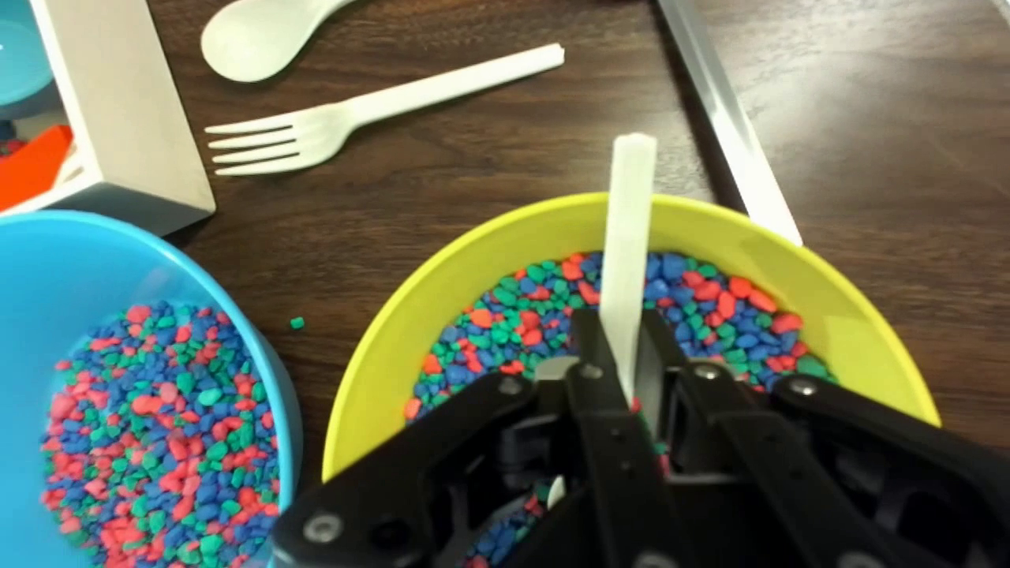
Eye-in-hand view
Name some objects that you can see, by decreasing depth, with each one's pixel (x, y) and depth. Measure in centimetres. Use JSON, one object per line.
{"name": "white plastic fork", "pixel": [289, 141], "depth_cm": 24.8}
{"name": "blue bowl", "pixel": [28, 87], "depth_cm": 23.5}
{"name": "colorful gravel", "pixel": [159, 442], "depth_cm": 23.4}
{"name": "orange plastic object", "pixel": [31, 171], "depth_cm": 22.7}
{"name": "blue bowl", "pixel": [65, 274], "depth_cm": 22.2}
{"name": "white box", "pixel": [140, 164], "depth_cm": 21.8}
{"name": "metal bar", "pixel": [759, 190], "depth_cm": 20.4}
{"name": "colorful gravel", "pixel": [523, 322], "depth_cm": 19.8}
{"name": "yellow bowl", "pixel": [842, 326], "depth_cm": 16.8}

